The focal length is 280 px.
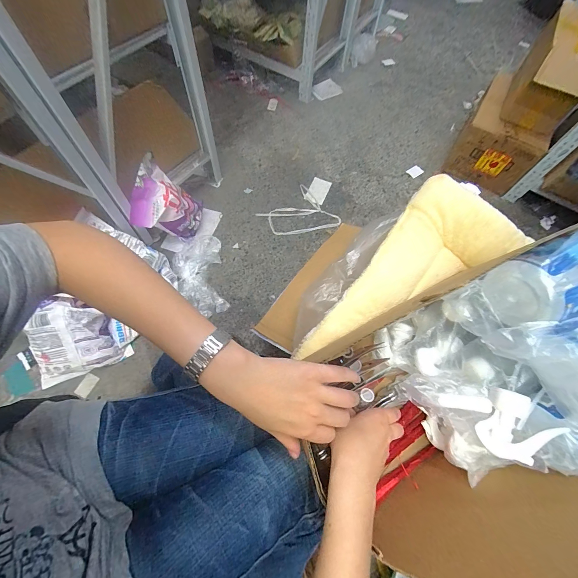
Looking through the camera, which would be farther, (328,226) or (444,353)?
(328,226)

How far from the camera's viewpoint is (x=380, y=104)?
4.715ft

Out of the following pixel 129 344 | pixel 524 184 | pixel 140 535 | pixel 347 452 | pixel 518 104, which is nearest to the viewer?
pixel 347 452

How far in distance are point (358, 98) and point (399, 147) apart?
1.284 ft

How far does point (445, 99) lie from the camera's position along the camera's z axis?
1.486 metres

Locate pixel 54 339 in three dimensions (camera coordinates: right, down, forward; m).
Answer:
(-0.589, 0.128, 0.706)

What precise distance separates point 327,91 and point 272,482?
1640 millimetres

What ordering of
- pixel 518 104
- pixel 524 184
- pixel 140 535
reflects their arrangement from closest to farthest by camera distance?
pixel 140 535 < pixel 518 104 < pixel 524 184

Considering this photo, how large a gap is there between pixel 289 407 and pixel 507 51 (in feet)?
8.464

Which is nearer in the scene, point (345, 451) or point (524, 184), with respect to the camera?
point (345, 451)

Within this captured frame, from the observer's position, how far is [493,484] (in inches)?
12.20

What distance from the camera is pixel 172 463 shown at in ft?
1.237

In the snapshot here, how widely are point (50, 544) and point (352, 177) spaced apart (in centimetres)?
126.6

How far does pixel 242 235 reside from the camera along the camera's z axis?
1023mm

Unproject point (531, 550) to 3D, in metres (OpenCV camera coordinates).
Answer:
(0.203, 0.219, 0.234)

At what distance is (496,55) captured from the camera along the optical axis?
1742 millimetres

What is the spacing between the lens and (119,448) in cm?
37.0

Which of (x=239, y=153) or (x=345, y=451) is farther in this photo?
(x=239, y=153)

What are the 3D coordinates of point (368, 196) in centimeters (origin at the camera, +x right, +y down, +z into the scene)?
(32.3, -37.7, 114.2)

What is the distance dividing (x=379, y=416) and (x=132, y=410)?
0.342 metres

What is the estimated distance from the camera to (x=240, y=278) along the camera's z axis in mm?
949

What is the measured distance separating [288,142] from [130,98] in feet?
2.156

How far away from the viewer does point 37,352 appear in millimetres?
716
